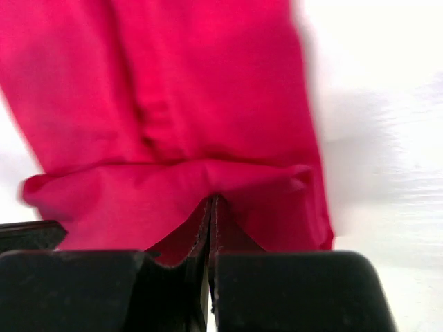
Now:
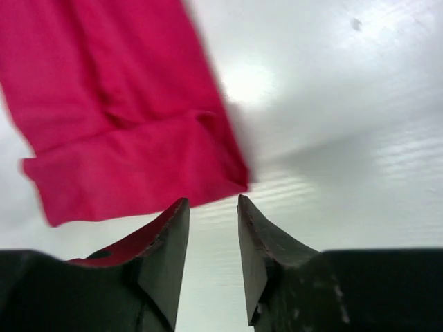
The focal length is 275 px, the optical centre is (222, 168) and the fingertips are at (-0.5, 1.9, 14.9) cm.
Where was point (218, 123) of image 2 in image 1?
[315, 181]
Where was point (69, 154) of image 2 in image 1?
[88, 179]
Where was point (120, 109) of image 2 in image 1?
[161, 132]
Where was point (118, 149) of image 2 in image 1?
[158, 185]
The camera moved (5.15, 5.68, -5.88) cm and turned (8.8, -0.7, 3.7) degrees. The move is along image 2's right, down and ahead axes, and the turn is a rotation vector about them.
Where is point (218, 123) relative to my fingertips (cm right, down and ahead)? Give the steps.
In image 1: (315, 181)
Lens distortion: small
Corrected for the turn = (315, 181) rotated by (-8.8, 0.7, -3.7) degrees = (322, 218)
Disparity in x = 322 - 218 = 104 px
Pixels from centre = 322 - 222 = 100 px
Depth = (focal length * move right - pixels from centre * move ahead) / disparity = (275 * 5.15 - 100 * (-5.88)) / 104 = (1416.25 - (-588)) / 104 = 2004.25 / 104 = 19.3 cm
Right of the camera = (x - centre x) * depth / focal length = (218 - 222) * 19.3 / 275 = -0.3 cm
Down from the camera = (y - centre y) * depth / focal length = (123 - 168) * 19.3 / 275 = -3.2 cm
Offset = (right, down, depth) - fingertips = (-0.3, -3.2, 19.3) - (-0.5, 1.9, 14.9) = (0.2, -5.1, 4.4) cm
Between the fingers? no
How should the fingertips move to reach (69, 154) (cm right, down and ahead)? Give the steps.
In image 1: (88, 179)
Lens distortion: small
Corrected for the turn = (88, 179) rotated by (-8.8, 0.7, -3.7) degrees = (92, 230)
Disparity in y = 230 - 154 = 76 px
Pixels from centre = 230 - 168 = 62 px
Depth = (focal length * move down - pixels from centre * move ahead) / disparity = (275 * 5.68 - 62 * (-5.88)) / 76 = (1562 - (-364.56)) / 76 = 1926.56 / 76 = 25.3 cm
Right of the camera ≈ -14.3 cm
Down from the camera ≈ -1.3 cm
Offset = (right, down, depth) - fingertips = (-14.3, -1.3, 25.3) - (-0.5, 1.9, 14.9) = (-13.8, -3.2, 10.4) cm
Between the fingers? no
